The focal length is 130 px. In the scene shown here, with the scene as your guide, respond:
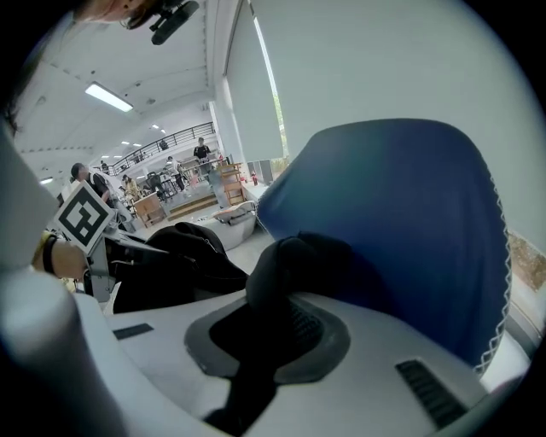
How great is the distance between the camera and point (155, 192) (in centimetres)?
284.8

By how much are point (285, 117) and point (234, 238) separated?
1.089 m

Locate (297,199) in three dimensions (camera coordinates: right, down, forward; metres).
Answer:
(0.052, -0.048, 0.263)

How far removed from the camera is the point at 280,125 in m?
0.804

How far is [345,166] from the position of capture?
0.175m

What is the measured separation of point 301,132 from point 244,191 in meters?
1.680

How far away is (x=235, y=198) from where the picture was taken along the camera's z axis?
8.309 ft

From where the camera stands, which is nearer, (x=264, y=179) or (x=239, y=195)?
(x=264, y=179)

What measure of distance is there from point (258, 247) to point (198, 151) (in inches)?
155.42

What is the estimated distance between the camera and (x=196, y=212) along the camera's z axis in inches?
112.05

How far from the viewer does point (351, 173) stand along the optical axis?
16.7cm

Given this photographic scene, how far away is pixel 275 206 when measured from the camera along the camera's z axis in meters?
0.313

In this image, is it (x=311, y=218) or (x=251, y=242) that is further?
(x=251, y=242)

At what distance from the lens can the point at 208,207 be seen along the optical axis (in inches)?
116.83

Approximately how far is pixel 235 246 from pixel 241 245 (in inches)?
2.96

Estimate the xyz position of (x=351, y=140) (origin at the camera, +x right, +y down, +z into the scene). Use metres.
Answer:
(0.123, -0.128, 0.163)

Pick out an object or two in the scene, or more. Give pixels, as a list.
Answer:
- bag (172, 257)

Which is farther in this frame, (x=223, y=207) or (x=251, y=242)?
(x=223, y=207)
